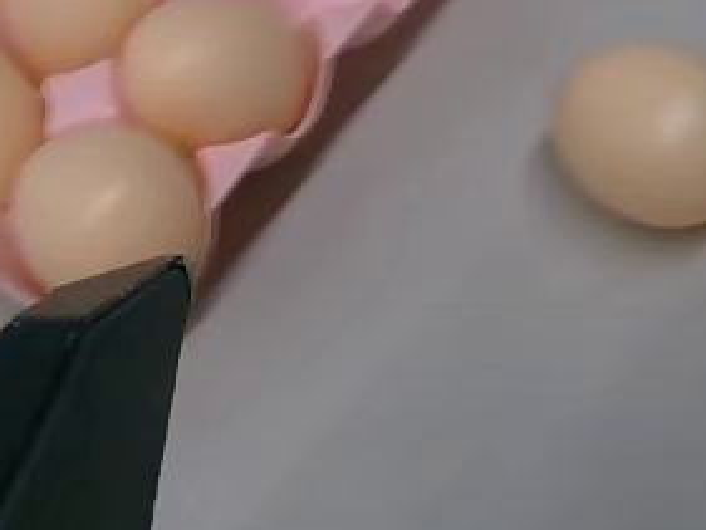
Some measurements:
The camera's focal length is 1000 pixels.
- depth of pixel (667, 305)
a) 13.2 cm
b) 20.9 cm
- b)
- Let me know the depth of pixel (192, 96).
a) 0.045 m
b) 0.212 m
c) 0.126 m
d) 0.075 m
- b)
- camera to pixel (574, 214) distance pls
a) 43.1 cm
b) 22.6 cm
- b)
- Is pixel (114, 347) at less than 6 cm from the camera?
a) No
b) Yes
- a)
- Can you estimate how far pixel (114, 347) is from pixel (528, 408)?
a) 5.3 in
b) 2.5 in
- a)
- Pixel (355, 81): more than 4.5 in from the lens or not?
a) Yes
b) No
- a)
